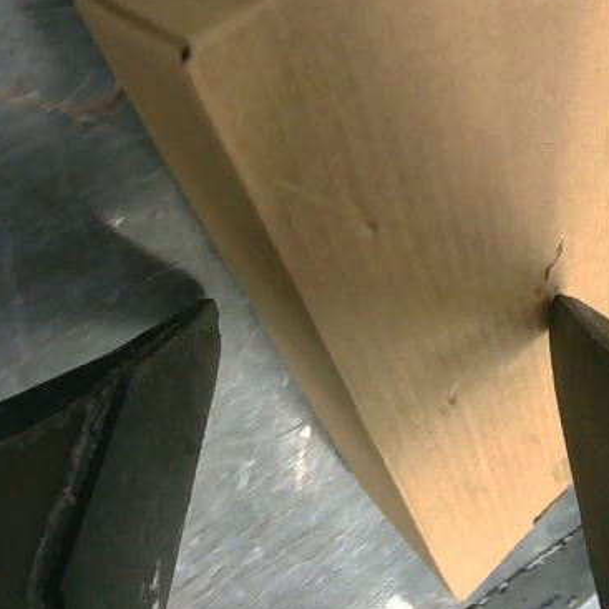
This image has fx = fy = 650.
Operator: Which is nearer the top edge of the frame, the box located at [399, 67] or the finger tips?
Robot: the box located at [399, 67]
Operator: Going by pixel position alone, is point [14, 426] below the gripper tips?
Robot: yes
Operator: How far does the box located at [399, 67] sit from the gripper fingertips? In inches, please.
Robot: about 2.9 in
